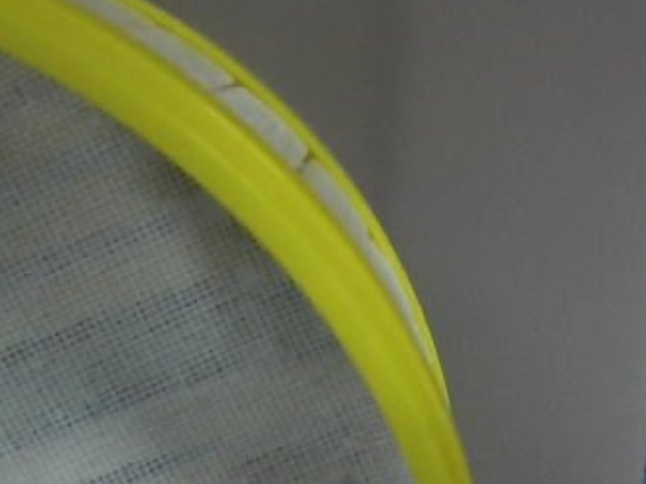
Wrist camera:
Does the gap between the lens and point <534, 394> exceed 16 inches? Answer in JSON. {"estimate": false}
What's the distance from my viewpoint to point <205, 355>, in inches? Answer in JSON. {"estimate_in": 7.3}
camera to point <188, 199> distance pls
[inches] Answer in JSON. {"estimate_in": 7.1}
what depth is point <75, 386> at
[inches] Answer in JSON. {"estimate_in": 7.2}
